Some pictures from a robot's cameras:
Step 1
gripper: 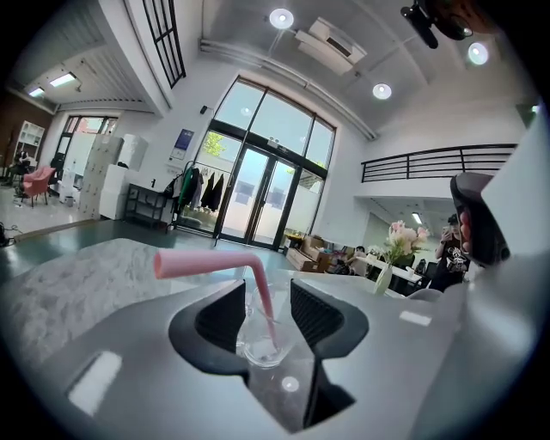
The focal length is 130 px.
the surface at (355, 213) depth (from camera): 4.02 meters
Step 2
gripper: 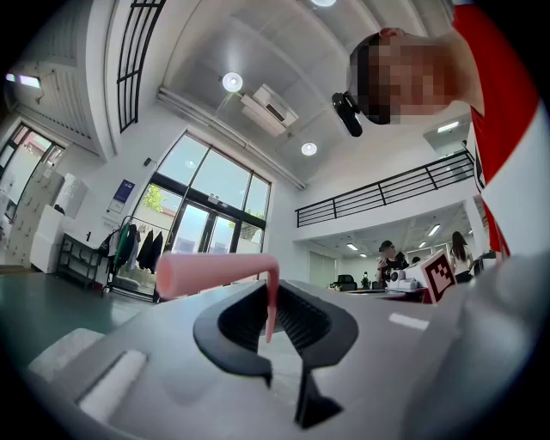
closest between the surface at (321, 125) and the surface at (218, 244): The surface at (218, 244)
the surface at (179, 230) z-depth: 2.60 meters
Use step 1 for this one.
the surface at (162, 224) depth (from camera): 2.21 meters
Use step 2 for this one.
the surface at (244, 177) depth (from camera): 4.34 meters
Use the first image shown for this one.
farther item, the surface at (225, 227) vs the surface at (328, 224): The surface at (328, 224)
